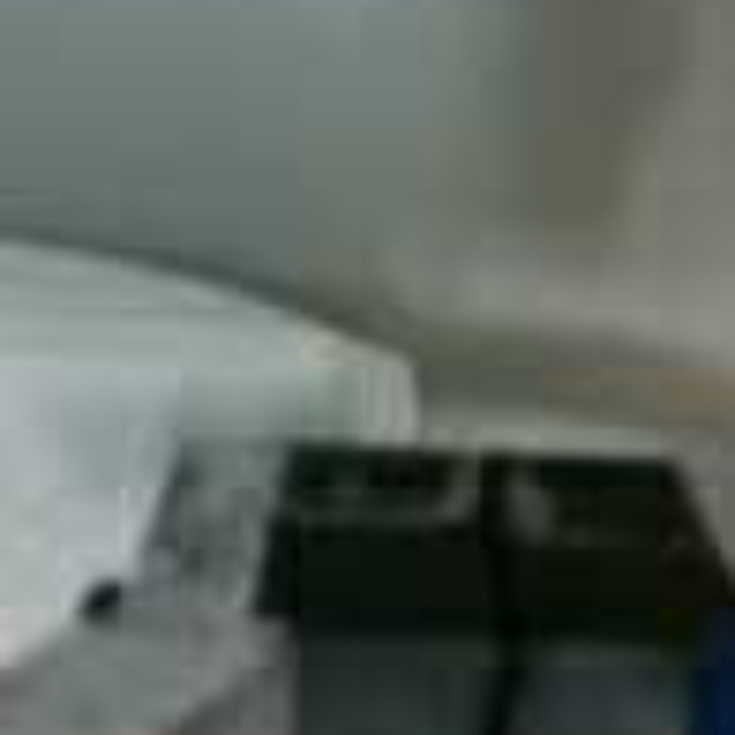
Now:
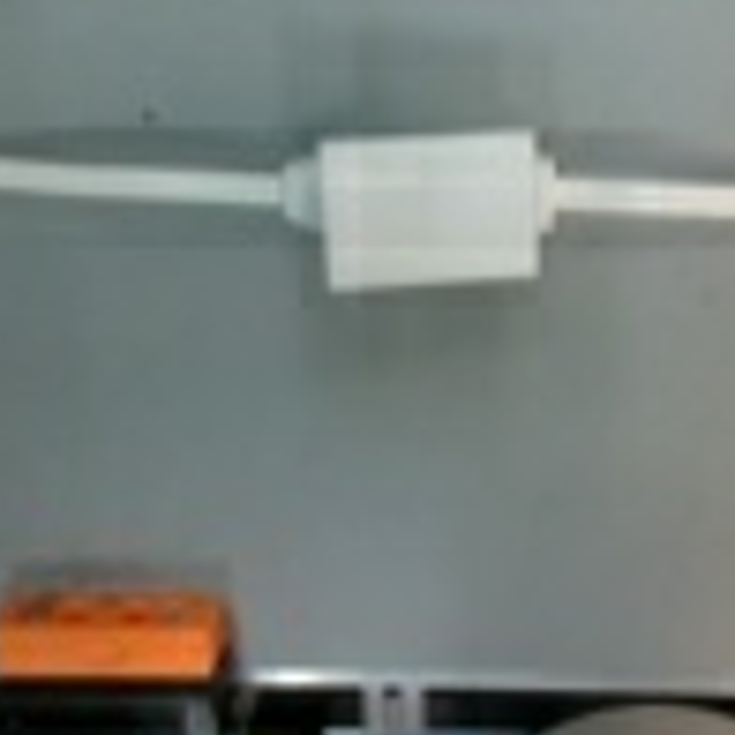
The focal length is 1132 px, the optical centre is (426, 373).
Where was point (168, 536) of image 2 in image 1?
out of view
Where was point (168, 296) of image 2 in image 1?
out of view
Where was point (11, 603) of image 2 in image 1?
out of view
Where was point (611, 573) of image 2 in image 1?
out of view
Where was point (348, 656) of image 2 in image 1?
out of view
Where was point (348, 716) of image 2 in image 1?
out of view
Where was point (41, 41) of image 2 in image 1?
out of view
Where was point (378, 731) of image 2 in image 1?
out of view
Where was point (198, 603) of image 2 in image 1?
out of view
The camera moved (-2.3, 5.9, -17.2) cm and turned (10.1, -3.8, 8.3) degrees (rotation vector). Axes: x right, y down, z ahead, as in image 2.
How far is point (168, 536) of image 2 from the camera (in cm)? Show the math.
Same point in image 1: out of view, so can't triangulate
Depth ≈ 29.3 cm
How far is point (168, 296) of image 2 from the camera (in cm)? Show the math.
Same point in image 1: out of view, so can't triangulate
Depth ≈ 26.8 cm
